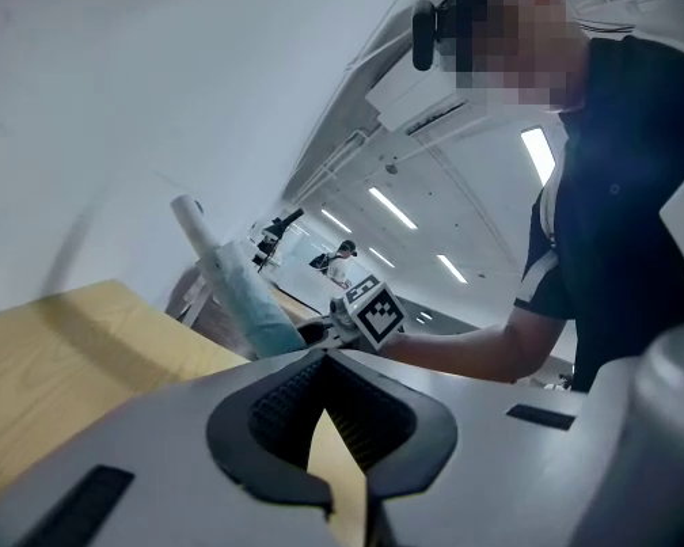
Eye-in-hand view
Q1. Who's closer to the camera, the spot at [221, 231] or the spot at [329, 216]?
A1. The spot at [221, 231].

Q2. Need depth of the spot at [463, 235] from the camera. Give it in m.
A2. 4.29 m.

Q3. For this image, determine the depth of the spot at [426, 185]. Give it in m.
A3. 3.59 m.

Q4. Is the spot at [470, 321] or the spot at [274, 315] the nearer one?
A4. The spot at [274, 315].

